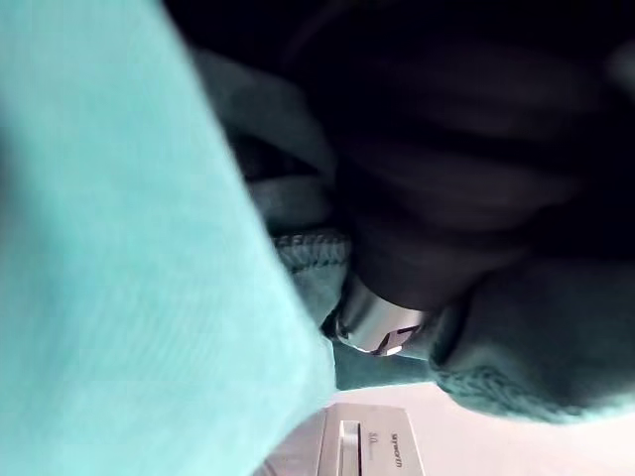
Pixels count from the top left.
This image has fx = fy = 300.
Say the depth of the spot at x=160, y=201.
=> 6.3 cm
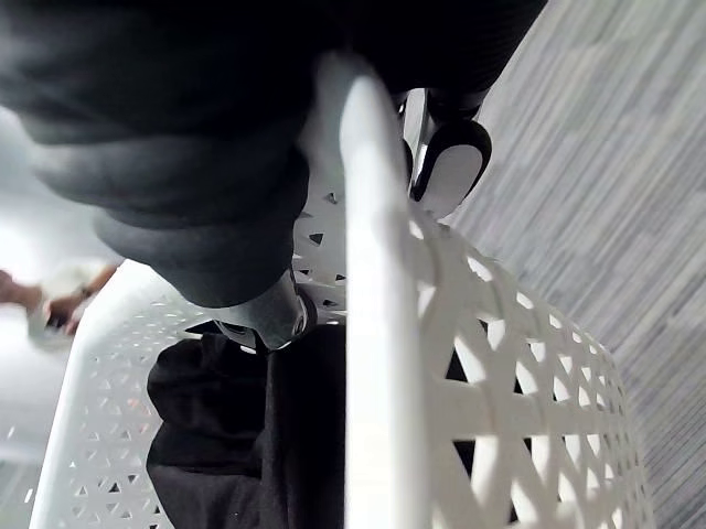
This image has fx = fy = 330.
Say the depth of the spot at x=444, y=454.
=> 4.6 cm
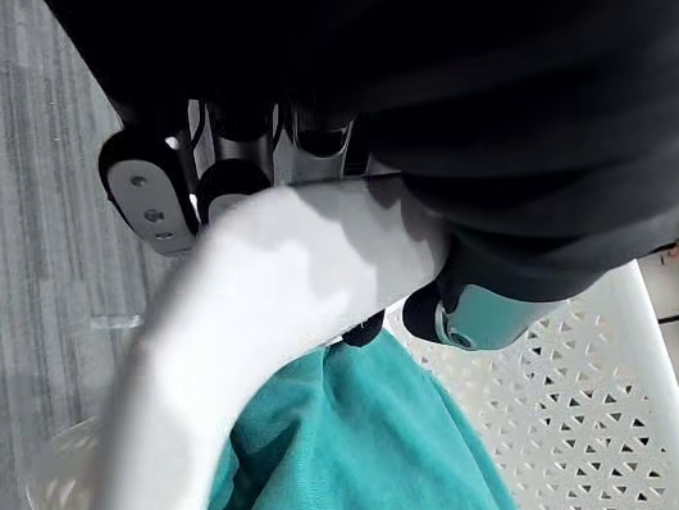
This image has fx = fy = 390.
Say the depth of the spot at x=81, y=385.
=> 56.0 cm
